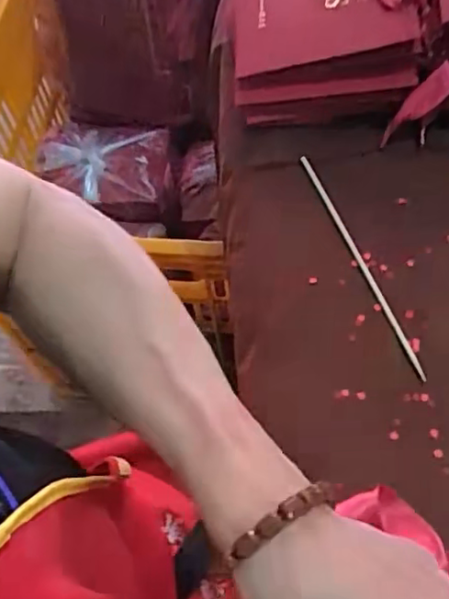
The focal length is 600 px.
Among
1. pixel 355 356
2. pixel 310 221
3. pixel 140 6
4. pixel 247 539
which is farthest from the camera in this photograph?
pixel 140 6

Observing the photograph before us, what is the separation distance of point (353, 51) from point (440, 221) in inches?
5.64

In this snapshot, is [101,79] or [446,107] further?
[101,79]

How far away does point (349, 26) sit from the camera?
0.475m

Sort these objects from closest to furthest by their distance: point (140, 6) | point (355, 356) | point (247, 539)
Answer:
point (247, 539) → point (355, 356) → point (140, 6)

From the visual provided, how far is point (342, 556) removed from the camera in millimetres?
197

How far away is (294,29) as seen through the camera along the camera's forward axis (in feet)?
1.607

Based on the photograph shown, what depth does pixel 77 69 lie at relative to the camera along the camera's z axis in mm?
888

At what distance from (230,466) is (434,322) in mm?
233

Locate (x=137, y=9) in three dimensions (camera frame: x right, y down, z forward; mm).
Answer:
(-101, -344, 774)

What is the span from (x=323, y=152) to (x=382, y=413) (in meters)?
0.213

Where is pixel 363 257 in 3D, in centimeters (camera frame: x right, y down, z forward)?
(9.9, -2.9, 42.4)

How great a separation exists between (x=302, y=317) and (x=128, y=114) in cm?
59.9

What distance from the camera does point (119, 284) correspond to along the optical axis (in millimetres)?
265

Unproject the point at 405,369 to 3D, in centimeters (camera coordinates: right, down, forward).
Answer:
(11.8, 4.6, 37.9)

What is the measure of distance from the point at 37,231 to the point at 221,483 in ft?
0.448

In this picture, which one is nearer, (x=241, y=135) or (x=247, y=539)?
(x=247, y=539)

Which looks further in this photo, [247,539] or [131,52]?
[131,52]

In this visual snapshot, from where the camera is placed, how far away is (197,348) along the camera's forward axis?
0.253m

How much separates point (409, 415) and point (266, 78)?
278mm

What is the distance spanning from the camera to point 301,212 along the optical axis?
0.447 metres

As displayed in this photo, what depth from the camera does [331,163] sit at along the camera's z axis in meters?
0.467

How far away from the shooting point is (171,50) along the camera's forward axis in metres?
0.795
